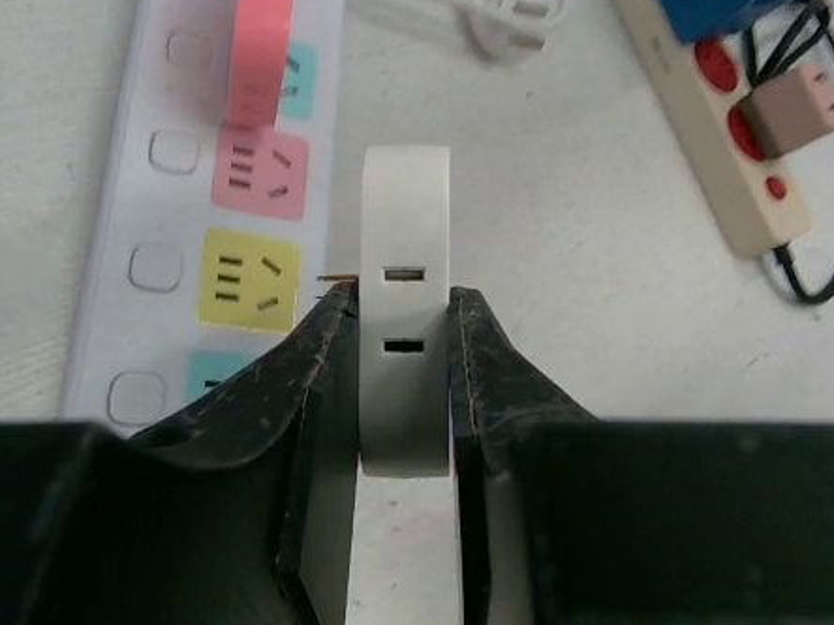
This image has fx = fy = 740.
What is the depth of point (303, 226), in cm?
27.2
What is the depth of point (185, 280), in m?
0.25
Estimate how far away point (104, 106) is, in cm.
27.8
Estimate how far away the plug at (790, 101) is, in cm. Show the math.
True span ~ 4.0 cm
Edges: (777, 77), (812, 141)
Apparent span = sqrt((812 - 777)**2 + (141 - 77)**2) = 73 px
Depth = focal length * true span / apparent span = 740 * 4.0 / 73 = 40.5 cm
